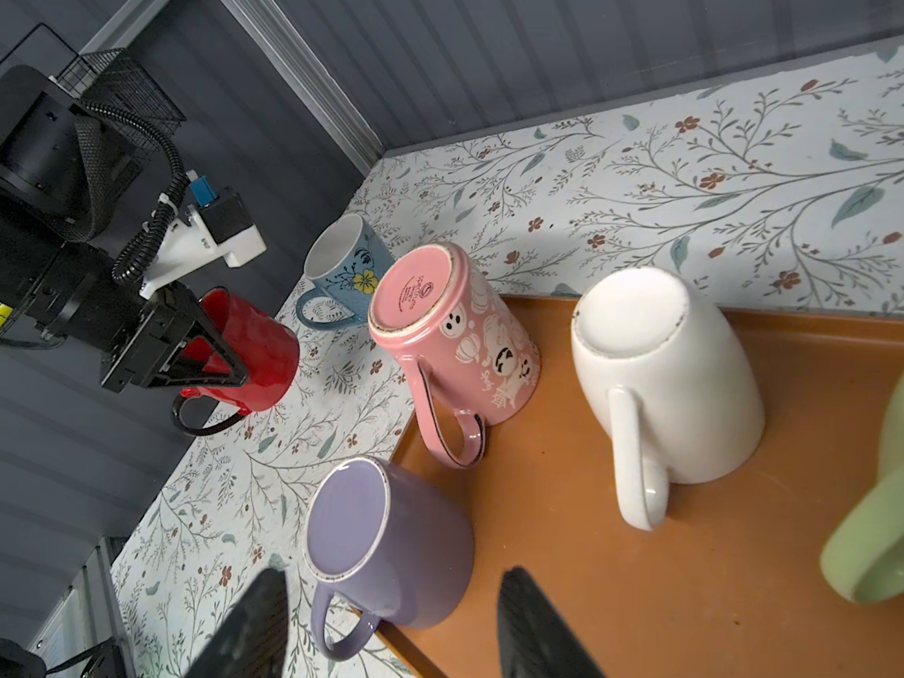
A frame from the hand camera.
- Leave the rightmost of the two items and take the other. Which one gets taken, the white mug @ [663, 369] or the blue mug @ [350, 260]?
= the blue mug
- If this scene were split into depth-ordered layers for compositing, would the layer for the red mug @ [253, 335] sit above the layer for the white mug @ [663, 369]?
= no
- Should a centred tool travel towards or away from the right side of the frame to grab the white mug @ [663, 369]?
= towards
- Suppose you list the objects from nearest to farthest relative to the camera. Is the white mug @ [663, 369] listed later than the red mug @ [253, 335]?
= no
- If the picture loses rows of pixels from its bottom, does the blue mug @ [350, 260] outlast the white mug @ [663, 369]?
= yes
